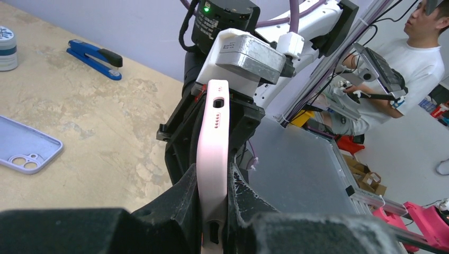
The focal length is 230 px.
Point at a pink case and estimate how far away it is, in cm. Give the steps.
Pixel: (214, 133)
Edge pixels: (196, 166), (227, 167)
Span in pixels = sqrt((227 - 196)^2 + (167 - 166)^2) = 31 px
Actual span ≈ 1.2 cm
Distance from the camera = focal length * actual span / span in pixels = 230 * 1.2 / 31 = 8.9 cm
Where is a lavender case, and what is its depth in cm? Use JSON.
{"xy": [30, 148], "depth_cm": 37.7}
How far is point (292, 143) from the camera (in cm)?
82.0
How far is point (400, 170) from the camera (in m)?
2.446
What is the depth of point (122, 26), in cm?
68.3
